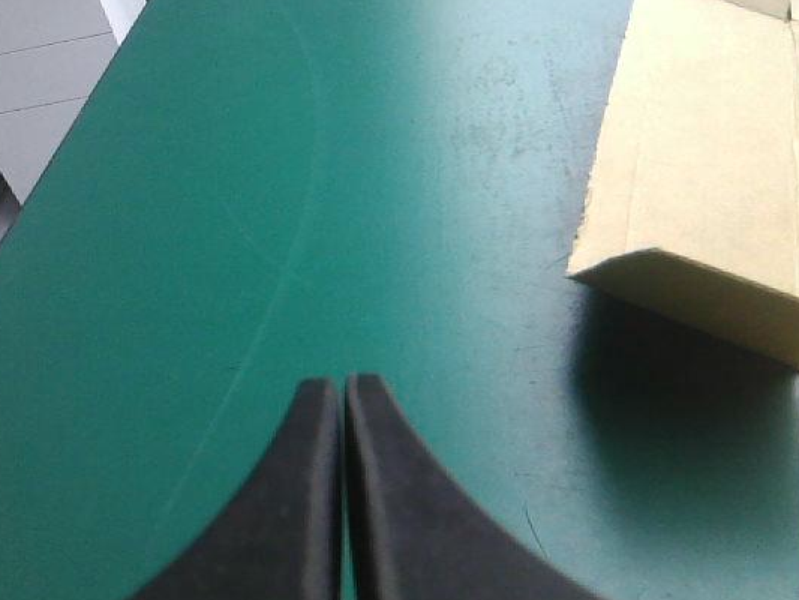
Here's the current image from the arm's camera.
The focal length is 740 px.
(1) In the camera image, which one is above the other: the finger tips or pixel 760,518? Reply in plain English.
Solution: The finger tips appear above pixel 760,518 in the camera image.
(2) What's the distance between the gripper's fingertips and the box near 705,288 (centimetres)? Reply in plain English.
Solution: About 21.3 centimeters from the box near 705,288.
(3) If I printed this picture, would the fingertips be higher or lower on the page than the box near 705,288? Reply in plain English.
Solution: The fingertips are lower in the picture.
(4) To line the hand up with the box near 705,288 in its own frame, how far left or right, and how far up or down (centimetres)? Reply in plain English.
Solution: The gripper should go 14.0 centimeters to the right and 4.6 centimeters down.
